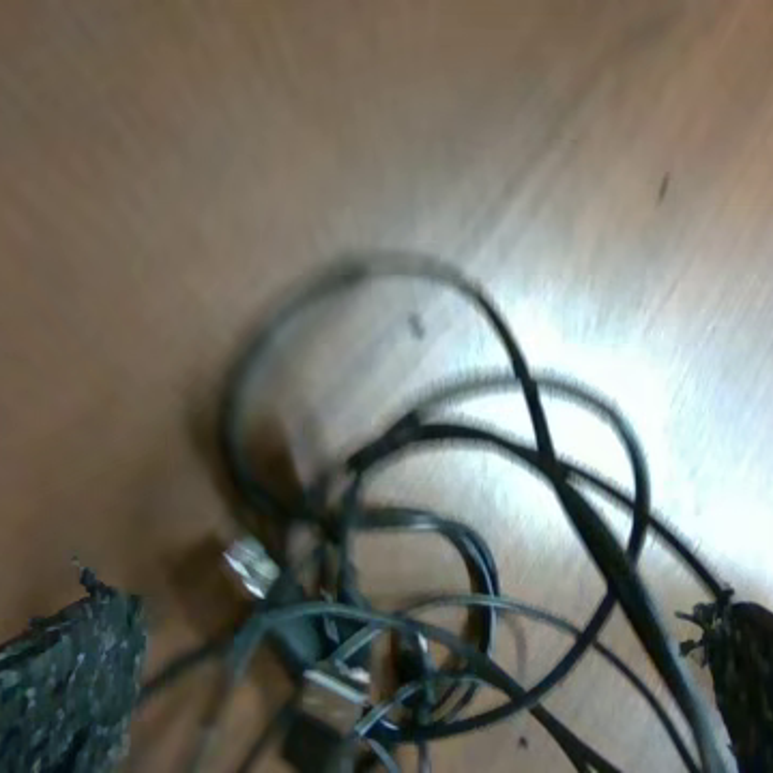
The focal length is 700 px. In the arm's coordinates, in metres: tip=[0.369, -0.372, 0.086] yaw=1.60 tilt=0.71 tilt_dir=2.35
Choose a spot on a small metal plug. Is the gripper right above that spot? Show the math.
Small metal plug: at (252, 563)
Going straight down, the gripper lands at: (229, 516)
Gap right in the image ≈ 0.007 m
Gap up in the image ≈ -0.013 m
Image right, in the arm's axes = (cos(yaw), sin(yaw)) = (cos(1.60), sin(1.60)) = (-0.029, 1.000)
Image up, in the arm's axes = (-sin(yaw), cos(yaw)) = (-1.000, -0.029)
Move = gap right * image right + gap up * image up = 0.007 * (-0.029, 1.000) + (-0.013) * (-1.000, -0.029) = (0.013, 0.007) m
New position = tip + move = (0.369, -0.372) + (0.013, 0.007) = (0.382, -0.365) m
Length of the move = sqrt(0.013^2 + 0.007^2) = 0.015 m
Lined up (within 0.02 m)? 0.015 < 0.02, so yes
